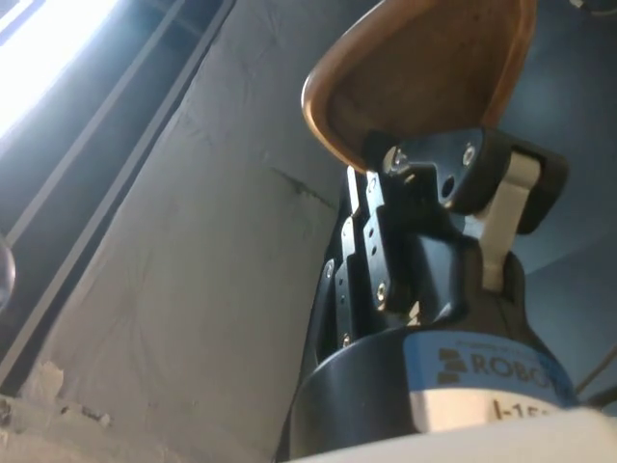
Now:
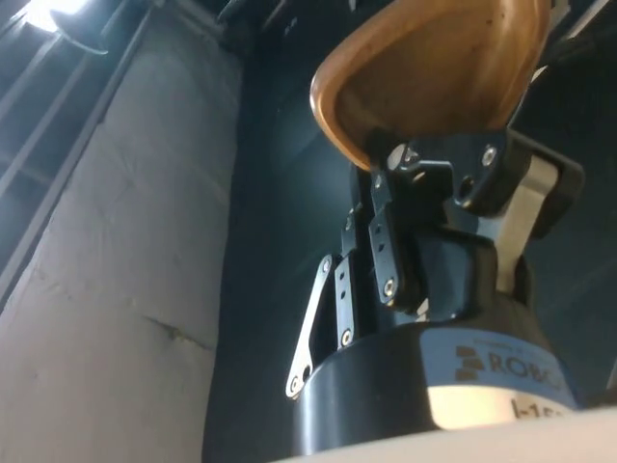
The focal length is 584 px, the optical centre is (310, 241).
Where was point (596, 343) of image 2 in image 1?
out of view
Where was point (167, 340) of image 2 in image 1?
[293, 194]
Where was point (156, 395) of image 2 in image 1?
[279, 241]
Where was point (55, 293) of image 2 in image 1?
[198, 137]
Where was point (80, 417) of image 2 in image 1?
[211, 247]
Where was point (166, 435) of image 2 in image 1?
[284, 276]
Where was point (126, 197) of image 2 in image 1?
[270, 52]
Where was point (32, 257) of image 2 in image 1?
[180, 101]
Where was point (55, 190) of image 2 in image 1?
[205, 40]
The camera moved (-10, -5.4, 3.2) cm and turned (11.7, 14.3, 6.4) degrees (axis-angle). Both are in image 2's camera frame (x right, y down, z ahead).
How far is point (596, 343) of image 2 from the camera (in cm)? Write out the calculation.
Same point in image 1: out of view, so can't triangulate
Estimated depth ≈ 107.1 cm
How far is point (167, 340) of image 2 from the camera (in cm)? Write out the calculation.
Same point in image 1: (293, 194)
Lens distortion: small
With the camera's turn undone = (293, 194) rotated by (-11.7, -14.3, -6.4) degrees = (144, 325)
Disparity in x = 144 − 167 = -23 px
Pixels from centre = 144 − 310 = -166 px
Depth = (focal length × move right − pixels from centre × move ahead) / disparity = (584 × (-10) − (-166) × 3.2) / (-23) = (-5840 − (-531.2)) / (-23) = -5308.8 / (-23) = 230.8 cm
